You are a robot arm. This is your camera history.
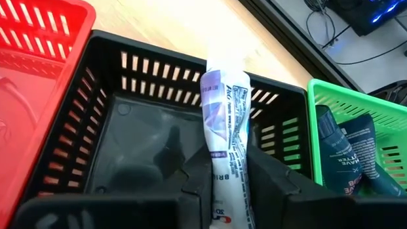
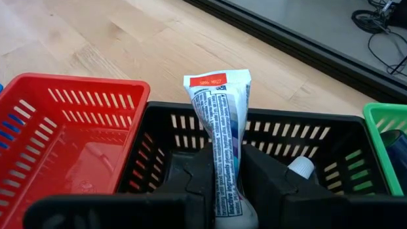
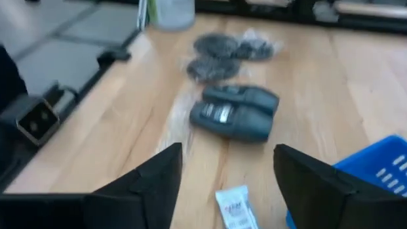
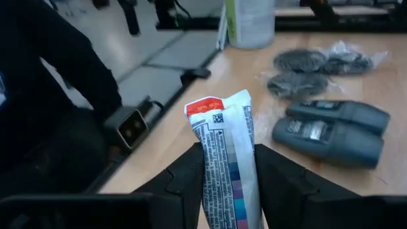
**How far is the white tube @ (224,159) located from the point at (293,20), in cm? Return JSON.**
{"estimate_cm": 53.9}

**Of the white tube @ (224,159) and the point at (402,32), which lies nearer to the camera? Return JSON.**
{"estimate": "white tube @ (224,159)"}

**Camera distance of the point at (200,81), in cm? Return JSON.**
{"estimate_cm": 41.5}

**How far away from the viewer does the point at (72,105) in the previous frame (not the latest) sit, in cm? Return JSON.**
{"estimate_cm": 32.3}

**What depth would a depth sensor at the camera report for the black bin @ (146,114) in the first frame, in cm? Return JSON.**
{"estimate_cm": 17.0}

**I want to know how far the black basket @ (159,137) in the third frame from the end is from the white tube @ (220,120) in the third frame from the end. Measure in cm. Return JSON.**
{"estimate_cm": 8.8}

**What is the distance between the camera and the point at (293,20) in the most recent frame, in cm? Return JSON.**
{"estimate_cm": 52.1}

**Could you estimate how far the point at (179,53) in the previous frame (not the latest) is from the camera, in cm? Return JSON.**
{"estimate_cm": 42.3}

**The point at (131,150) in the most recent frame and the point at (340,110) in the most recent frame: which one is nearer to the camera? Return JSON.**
{"estimate": "point at (340,110) in the most recent frame"}

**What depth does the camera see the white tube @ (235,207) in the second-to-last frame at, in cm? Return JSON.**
{"estimate_cm": 21.7}

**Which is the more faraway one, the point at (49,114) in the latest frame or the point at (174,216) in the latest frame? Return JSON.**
{"estimate": "point at (49,114) in the latest frame"}

